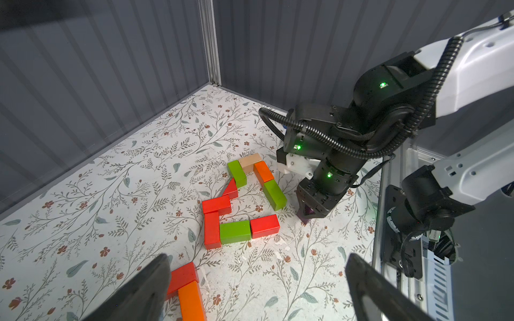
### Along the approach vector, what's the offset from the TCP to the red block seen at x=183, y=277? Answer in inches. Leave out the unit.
4.9

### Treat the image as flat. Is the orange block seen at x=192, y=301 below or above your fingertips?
below

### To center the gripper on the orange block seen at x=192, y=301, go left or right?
left

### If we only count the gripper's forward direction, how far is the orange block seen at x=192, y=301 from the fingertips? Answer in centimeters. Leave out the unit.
9.5

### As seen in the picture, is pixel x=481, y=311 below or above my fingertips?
below

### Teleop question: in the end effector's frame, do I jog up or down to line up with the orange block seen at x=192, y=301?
down

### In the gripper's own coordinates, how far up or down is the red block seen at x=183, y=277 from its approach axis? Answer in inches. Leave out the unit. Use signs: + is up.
-8.4

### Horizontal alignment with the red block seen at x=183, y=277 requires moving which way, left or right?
left

